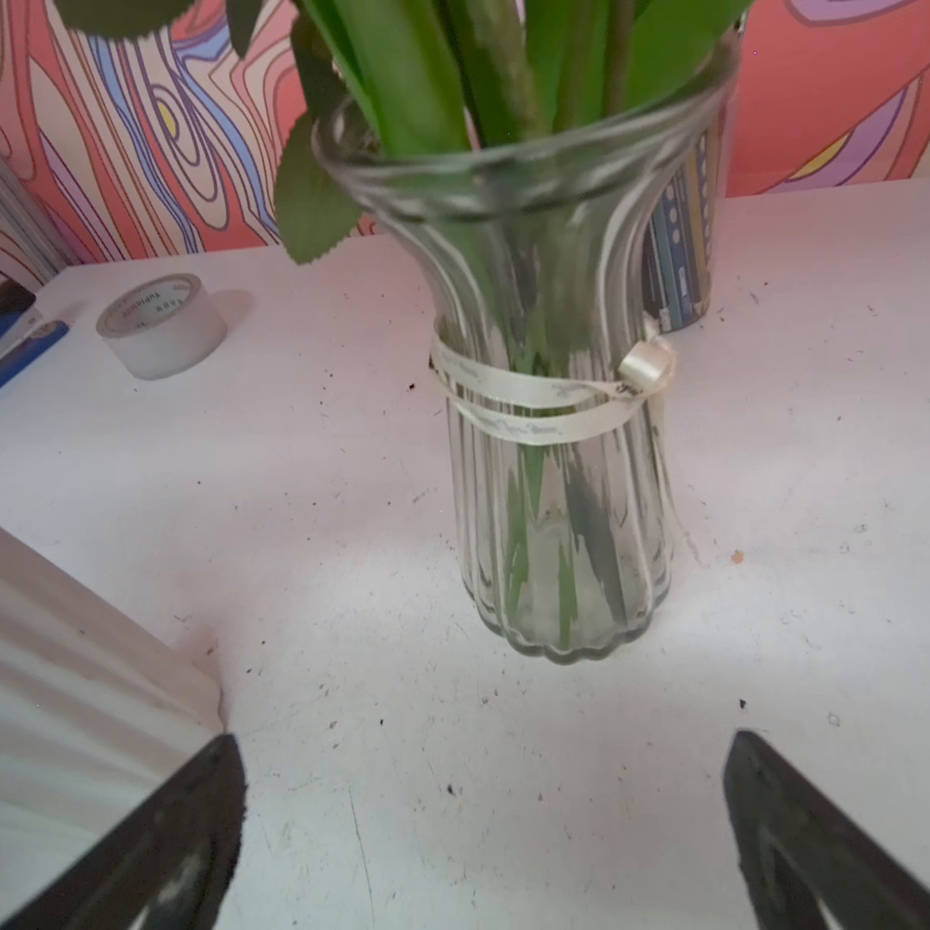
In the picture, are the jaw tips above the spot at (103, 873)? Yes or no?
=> Yes.
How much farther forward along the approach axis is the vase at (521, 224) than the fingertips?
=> I'd say 6.1 centimeters.
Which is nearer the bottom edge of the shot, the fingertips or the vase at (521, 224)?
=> The fingertips are closer to the bottom edge than the vase at (521, 224).
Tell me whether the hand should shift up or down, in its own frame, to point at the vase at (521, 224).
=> Move the gripper up.
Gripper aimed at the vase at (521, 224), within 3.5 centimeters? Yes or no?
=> No.
